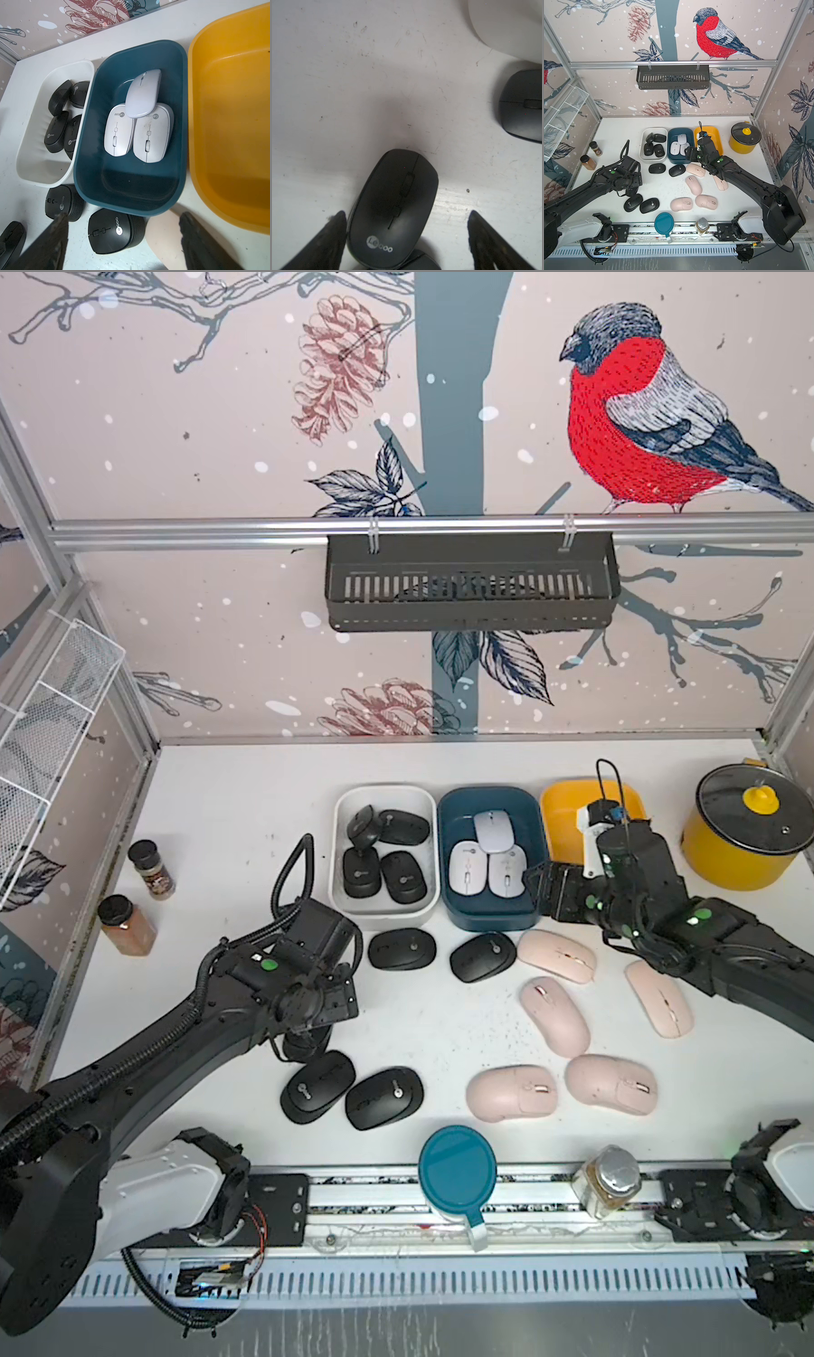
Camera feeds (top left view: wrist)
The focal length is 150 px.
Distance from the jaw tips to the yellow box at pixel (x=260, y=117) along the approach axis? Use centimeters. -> around 13.6 centimeters
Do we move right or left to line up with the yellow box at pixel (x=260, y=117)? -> right
